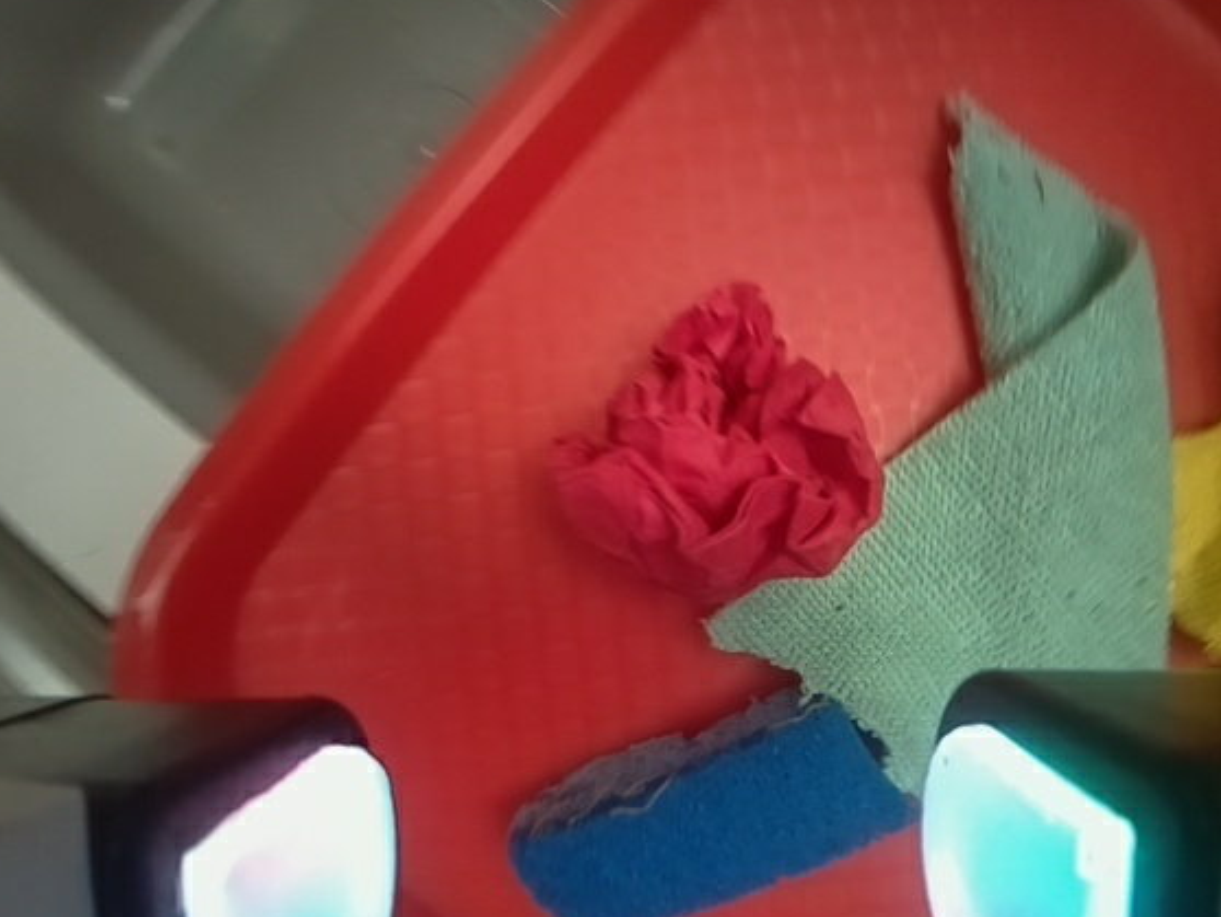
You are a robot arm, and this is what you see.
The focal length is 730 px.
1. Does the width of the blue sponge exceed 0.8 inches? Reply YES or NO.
YES
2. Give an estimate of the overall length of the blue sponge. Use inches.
3.0 inches
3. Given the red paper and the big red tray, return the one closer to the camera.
the red paper
